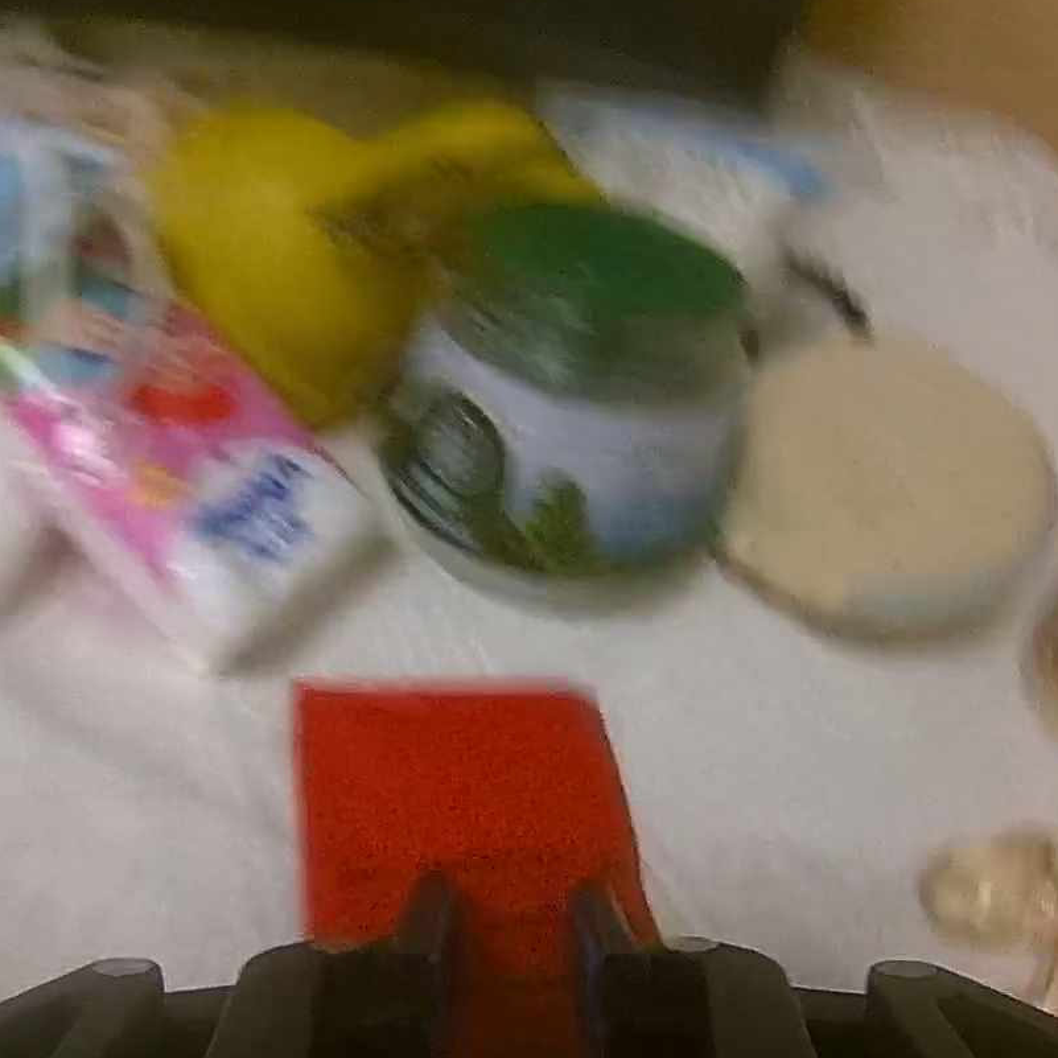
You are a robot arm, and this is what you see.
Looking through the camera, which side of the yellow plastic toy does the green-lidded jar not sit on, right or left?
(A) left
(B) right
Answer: (A)
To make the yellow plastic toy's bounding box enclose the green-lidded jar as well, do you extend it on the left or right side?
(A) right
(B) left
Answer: (A)
